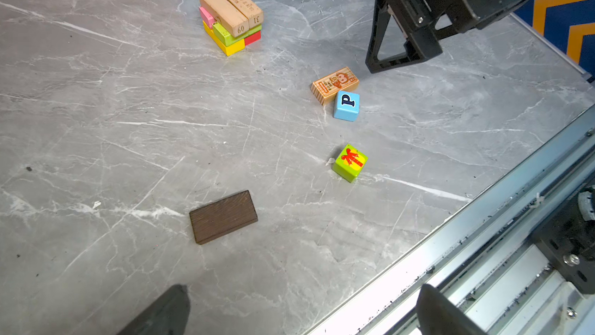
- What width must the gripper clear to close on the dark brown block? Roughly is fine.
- 3 cm
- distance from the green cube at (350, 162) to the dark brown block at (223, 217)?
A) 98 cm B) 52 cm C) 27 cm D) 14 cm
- D
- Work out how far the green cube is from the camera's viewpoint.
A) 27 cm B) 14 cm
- A
